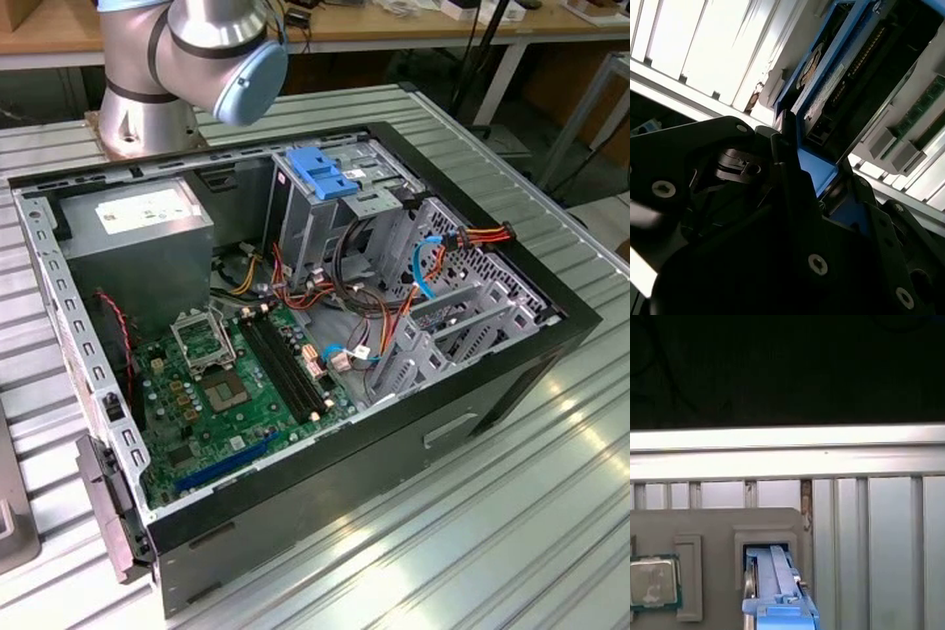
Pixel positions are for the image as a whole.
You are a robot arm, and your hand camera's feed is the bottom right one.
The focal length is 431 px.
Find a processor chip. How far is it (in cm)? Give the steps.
Location: (652, 584)
Edge pixels: (651, 556), (655, 608)
Span in the image = √((655 − 651)² + (608 − 556)²) = 52 px
Physical span ≈ 3.6 cm
Distance = focal length × physical span ÷ span in the image = 431 × 3.6 ÷ 52 = 29.8 cm
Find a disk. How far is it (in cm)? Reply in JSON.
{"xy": [775, 585], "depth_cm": 18.1}
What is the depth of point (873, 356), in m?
1.132
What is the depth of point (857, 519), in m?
0.310
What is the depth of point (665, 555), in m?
0.293
